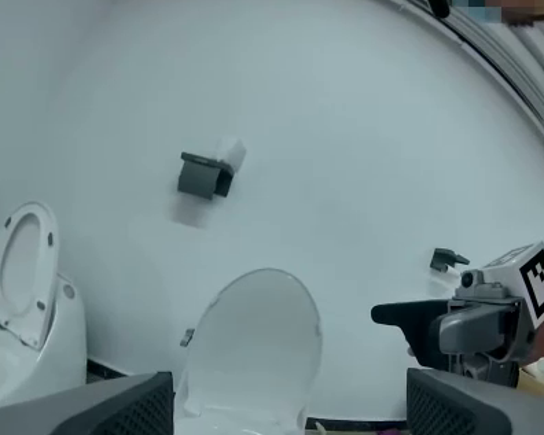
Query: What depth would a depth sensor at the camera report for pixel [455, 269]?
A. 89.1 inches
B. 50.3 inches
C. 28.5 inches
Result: C. 28.5 inches
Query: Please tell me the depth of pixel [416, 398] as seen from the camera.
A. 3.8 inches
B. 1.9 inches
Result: B. 1.9 inches
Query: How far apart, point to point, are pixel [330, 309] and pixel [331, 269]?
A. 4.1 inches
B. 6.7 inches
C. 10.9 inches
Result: B. 6.7 inches
